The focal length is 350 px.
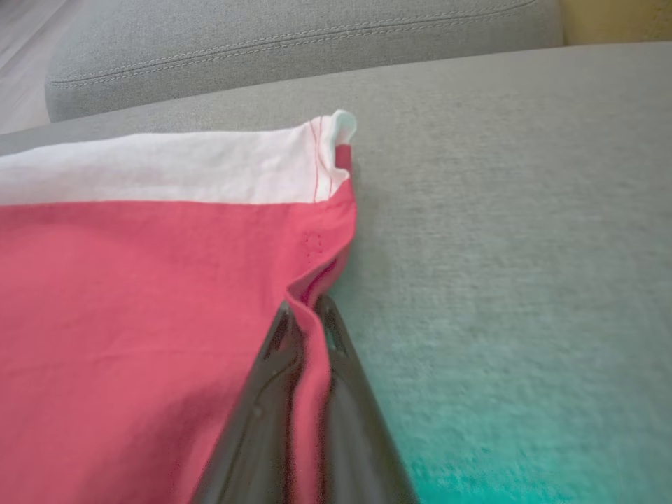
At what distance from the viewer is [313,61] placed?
327 millimetres

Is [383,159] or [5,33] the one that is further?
[5,33]

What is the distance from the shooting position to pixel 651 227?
110mm

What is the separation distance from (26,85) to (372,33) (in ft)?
5.067

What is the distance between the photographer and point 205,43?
334 millimetres

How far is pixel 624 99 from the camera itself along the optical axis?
16.0cm

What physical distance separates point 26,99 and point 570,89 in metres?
1.599

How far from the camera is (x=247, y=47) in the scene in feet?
1.077

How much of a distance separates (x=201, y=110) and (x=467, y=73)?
0.147 m

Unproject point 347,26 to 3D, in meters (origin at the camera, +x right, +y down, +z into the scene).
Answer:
(0.009, -0.198, 0.319)

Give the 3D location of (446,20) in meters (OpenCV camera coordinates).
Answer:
(0.094, -0.198, 0.317)

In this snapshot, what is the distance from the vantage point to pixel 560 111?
15.6 centimetres

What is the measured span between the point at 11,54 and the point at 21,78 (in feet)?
1.200

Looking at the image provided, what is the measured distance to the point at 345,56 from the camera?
0.325m

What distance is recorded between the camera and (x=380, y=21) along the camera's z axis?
318 mm

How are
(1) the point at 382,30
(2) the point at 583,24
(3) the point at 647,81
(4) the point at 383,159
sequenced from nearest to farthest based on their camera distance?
(4) the point at 383,159 < (3) the point at 647,81 < (1) the point at 382,30 < (2) the point at 583,24

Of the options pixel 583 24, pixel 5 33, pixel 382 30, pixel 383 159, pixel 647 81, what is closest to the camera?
pixel 383 159

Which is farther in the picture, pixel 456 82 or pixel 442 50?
pixel 442 50

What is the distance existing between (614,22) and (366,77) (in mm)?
291

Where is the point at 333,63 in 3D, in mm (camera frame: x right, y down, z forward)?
(-3, -171, 327)

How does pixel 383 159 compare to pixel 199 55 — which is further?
pixel 199 55

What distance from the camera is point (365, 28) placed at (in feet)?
1.043

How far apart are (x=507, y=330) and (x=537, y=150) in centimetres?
8.2
